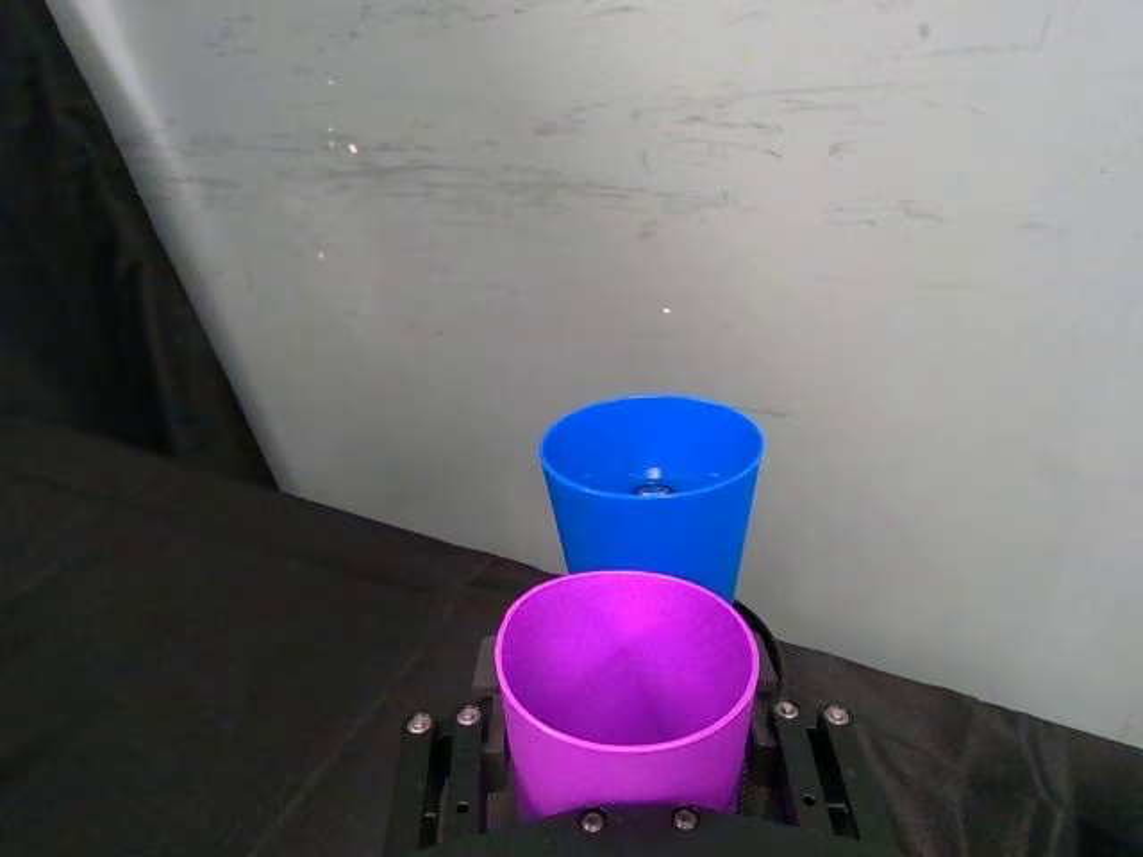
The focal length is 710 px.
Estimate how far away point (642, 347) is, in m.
0.657
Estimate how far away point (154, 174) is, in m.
0.834
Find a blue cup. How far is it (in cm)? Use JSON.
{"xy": [652, 474], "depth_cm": 22.1}
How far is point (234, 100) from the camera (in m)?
0.722
